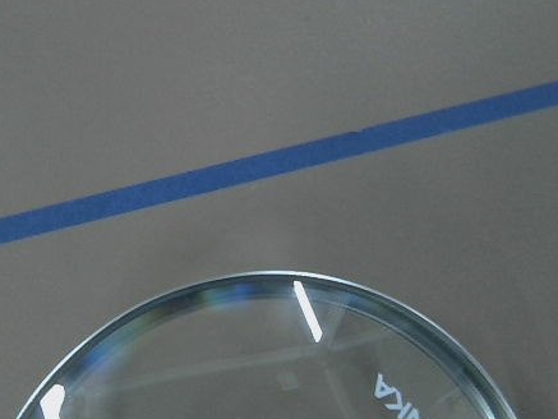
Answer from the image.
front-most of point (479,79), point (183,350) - point (183,350)
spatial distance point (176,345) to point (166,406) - 2.2cm
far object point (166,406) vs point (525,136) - point (525,136)
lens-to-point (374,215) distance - 23.9cm
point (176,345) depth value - 21.5cm
